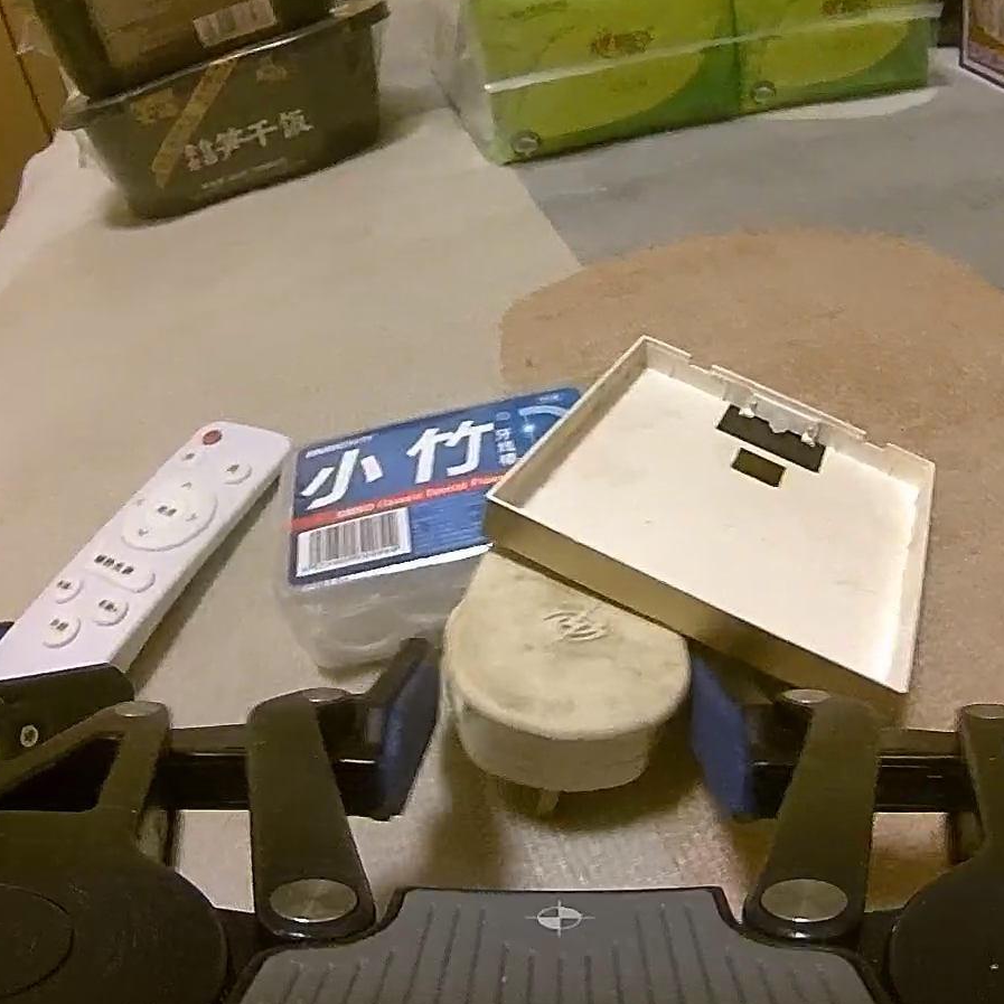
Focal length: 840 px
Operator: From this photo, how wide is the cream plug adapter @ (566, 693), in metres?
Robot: 0.041 metres.
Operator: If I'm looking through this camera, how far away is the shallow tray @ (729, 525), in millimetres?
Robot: 175 millimetres.
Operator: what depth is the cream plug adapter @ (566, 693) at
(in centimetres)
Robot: 13.9 centimetres.
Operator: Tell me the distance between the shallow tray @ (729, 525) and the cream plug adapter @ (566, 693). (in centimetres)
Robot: 5.7 centimetres.
